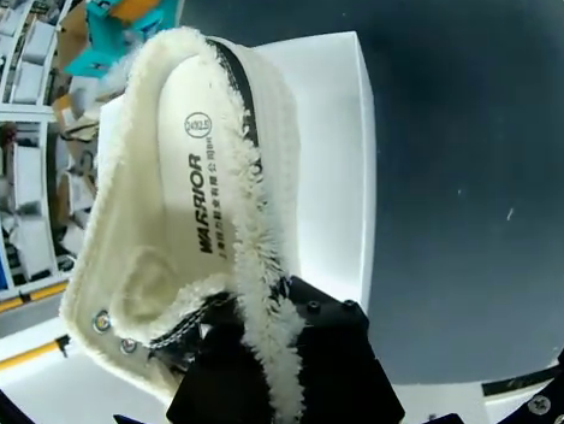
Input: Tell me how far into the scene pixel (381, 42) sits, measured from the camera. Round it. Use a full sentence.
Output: The depth of pixel (381, 42) is 0.23 metres.
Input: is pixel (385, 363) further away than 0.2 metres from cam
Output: Yes
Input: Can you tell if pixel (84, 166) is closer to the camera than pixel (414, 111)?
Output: No
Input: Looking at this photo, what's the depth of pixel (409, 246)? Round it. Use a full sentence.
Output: The camera depth at pixel (409, 246) is 0.26 metres.
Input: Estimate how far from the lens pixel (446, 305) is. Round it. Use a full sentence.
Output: Along the camera's viewing axis, pixel (446, 305) is 0.25 metres out.
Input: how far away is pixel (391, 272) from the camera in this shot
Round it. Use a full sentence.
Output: In camera coordinates, pixel (391, 272) has a depth of 0.27 metres.
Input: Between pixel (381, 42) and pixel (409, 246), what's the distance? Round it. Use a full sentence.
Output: Measured in 3D, the distance from pixel (381, 42) to pixel (409, 246) is 0.24 metres.
